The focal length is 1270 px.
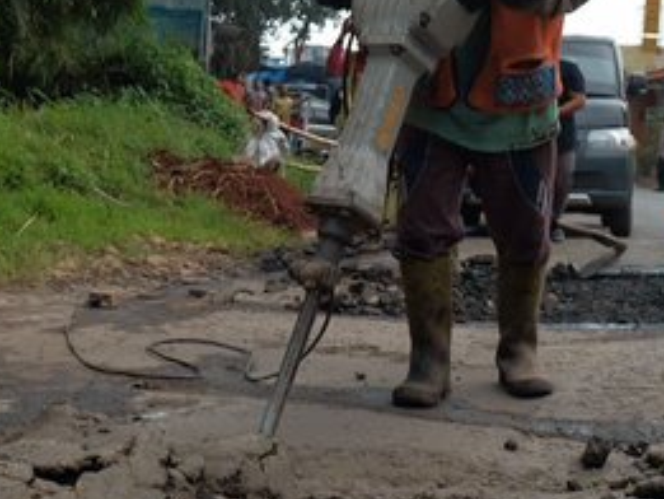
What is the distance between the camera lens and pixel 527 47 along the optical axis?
11.2ft

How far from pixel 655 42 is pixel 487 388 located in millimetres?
34804

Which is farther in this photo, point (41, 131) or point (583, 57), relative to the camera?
point (583, 57)

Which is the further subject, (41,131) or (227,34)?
(227,34)

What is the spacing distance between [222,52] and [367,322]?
19055 millimetres

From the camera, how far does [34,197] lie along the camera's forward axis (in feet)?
23.2

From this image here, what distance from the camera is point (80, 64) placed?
12020 mm

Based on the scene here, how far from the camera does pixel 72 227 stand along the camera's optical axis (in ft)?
22.0

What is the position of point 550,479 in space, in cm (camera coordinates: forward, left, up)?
(274, -46, -48)

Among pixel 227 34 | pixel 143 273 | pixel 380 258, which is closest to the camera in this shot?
pixel 143 273

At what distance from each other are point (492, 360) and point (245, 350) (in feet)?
2.66

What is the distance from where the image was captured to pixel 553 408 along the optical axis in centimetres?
352

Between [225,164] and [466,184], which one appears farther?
[225,164]

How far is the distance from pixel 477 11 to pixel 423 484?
1268 millimetres

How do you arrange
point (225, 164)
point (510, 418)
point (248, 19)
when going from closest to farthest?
point (510, 418) < point (225, 164) < point (248, 19)

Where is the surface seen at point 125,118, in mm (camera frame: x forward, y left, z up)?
(10361, 1696, 1078)

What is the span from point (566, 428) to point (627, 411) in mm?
310

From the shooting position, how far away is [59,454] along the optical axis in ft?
8.68

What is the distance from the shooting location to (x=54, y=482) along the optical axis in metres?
2.50

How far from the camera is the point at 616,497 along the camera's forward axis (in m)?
2.62

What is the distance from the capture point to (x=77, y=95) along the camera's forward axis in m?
11.7

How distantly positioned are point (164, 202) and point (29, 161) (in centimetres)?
118

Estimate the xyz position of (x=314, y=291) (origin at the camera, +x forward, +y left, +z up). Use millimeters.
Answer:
(3013, 44, -98)
